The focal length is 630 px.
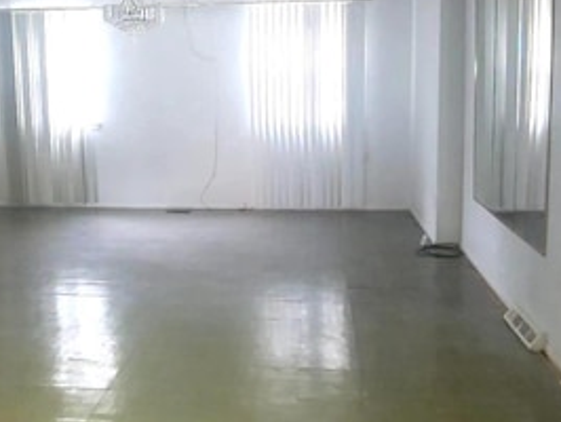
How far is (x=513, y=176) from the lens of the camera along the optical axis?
150 inches

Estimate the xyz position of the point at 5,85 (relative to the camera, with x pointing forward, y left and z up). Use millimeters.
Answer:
(6335, 2917, 1327)

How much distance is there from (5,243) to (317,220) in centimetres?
287

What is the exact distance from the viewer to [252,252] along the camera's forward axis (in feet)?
16.9

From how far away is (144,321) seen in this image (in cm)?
373

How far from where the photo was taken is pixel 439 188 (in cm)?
528

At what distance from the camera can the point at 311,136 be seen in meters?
6.38

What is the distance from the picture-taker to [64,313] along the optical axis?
3836mm

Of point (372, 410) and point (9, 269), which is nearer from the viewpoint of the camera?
point (372, 410)

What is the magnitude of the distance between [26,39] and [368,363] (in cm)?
493

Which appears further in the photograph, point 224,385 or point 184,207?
point 184,207

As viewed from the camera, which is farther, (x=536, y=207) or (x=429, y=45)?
(x=429, y=45)

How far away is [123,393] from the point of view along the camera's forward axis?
291 cm

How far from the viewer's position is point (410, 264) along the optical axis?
488cm

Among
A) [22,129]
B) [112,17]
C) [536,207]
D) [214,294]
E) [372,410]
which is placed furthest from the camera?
[22,129]

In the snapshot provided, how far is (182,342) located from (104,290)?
1063 mm

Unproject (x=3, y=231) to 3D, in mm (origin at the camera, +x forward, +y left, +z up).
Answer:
(5761, 2621, -183)

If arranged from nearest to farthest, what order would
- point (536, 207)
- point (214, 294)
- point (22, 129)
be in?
point (536, 207), point (214, 294), point (22, 129)

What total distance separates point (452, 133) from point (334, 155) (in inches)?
61.3

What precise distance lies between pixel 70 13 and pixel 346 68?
2.86m

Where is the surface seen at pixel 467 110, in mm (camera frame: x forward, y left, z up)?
(4955, -1400, 783)

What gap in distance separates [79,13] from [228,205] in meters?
2.52

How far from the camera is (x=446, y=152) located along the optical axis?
515 centimetres
